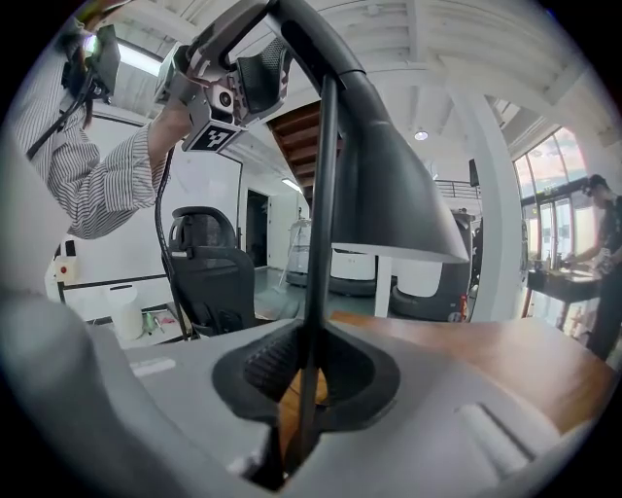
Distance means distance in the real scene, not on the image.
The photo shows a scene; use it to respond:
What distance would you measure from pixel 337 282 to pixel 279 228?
7.507 ft

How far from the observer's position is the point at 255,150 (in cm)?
229.4

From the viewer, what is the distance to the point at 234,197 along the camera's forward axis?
1.092 m

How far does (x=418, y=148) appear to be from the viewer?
4605 millimetres

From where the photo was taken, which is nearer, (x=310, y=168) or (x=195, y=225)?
(x=195, y=225)

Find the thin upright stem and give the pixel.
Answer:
(326, 194)

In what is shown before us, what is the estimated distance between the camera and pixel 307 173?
2397mm

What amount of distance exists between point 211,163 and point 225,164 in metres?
0.130

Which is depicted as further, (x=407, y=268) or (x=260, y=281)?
(x=260, y=281)

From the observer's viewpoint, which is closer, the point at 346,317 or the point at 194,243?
the point at 194,243

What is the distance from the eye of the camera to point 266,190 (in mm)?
3621

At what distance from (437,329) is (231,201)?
1.463 m

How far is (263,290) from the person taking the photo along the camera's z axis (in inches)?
88.93

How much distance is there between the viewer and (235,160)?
1057mm

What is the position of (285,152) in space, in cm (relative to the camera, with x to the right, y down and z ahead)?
(-42.9, -154.4, 207.7)

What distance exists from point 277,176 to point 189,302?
133.97 inches

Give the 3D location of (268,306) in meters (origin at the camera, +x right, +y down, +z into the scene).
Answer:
(-0.542, 0.723, 1.724)

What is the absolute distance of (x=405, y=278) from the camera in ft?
4.303
